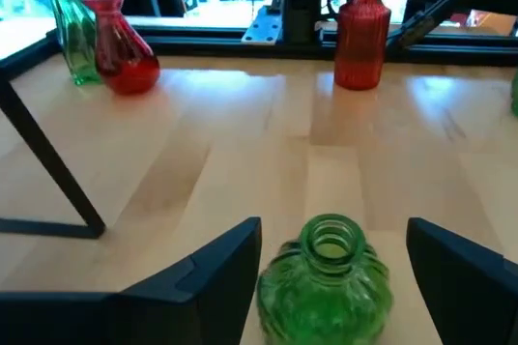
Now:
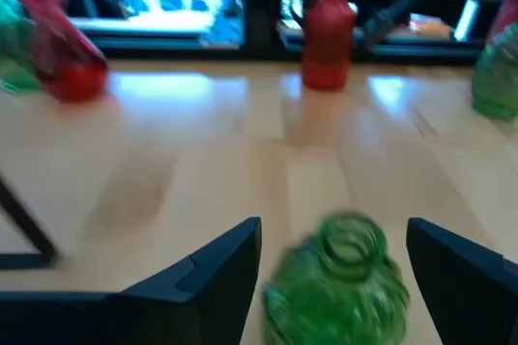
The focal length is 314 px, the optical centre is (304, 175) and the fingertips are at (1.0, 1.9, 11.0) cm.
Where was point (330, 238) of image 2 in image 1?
[313, 236]
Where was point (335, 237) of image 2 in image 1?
[319, 235]
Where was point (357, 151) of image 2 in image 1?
[379, 151]
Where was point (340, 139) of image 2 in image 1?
[363, 139]
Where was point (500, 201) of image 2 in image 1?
out of view
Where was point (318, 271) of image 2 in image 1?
[303, 266]
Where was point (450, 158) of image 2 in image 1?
[475, 163]
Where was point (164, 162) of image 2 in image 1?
[198, 155]
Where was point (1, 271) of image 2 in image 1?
[61, 237]
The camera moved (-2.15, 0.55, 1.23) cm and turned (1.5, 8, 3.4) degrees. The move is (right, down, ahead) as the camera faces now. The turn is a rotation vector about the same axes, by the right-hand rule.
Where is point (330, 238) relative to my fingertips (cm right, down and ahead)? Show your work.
Same point in image 1: (313, 236)
Lens distortion: small
With the camera's turn undone = (313, 236) rotated by (-1.5, -8, -3.4) degrees = (273, 246)
Disparity in x = 273 - 330 = -57 px
Pixels from centre = 273 - 304 = -31 px
Depth = (focal length * move right - pixels from centre * move ahead) / disparity = (314 * (-2.15) - (-31) * 1.23) / (-57) = (-675.1 - (-38.13)) / (-57) = -636.97 / (-57) = 11.2 cm
Right of the camera = (x - centre x) * depth / focal length = (330 - 304) * 11.2 / 314 = 0.9 cm
Down from the camera = (y - centre y) * depth / focal length = (238 - 175) * 11.2 / 314 = 2.2 cm
From the fingertips = (right, down, depth) - fingertips = (0.9, 2.2, 11.2) - (1.0, 1.9, 11.0) = (-0.1, 0.3, 0.2) cm
Between the fingers? yes
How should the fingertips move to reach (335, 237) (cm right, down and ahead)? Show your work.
Same point in image 1: (319, 235)
Lens distortion: small
With the camera's turn undone = (319, 235) rotated by (-1.5, -8, -3.4) degrees = (279, 244)
Disparity in x = 279 - 335 = -56 px
Pixels from centre = 279 - 304 = -25 px
Depth = (focal length * move right - pixels from centre * move ahead) / disparity = (314 * (-2.15) - (-25) * 1.23) / (-56) = (-675.1 - (-30.75)) / (-56) = -644.35 / (-56) = 11.5 cm
Right of the camera = (x - centre x) * depth / focal length = (335 - 304) * 11.5 / 314 = 1.1 cm
Down from the camera = (y - centre y) * depth / focal length = (237 - 175) * 11.5 / 314 = 2.3 cm
From the fingertips = (right, down, depth) - fingertips = (1.1, 2.3, 11.5) - (1.0, 1.9, 11.0) = (0.1, 0.4, 0.5) cm
Between the fingers? yes
